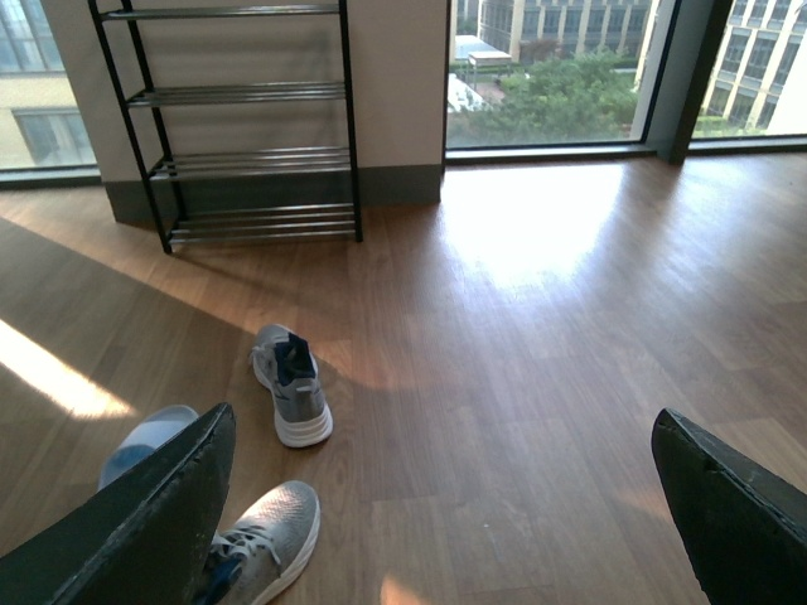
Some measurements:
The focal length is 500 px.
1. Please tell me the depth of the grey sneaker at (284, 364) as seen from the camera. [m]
The grey sneaker at (284, 364) is at a depth of 0.705 m.
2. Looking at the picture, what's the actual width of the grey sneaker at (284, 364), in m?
To fit around the grey sneaker at (284, 364), the fingers should spread 0.071 m.
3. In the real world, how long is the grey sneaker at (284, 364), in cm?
The estimate for the length of the grey sneaker at (284, 364) is 20.6 cm.
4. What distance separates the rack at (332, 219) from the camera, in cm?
Along the camera's viewing axis, the rack at (332, 219) is 142.8 cm out.
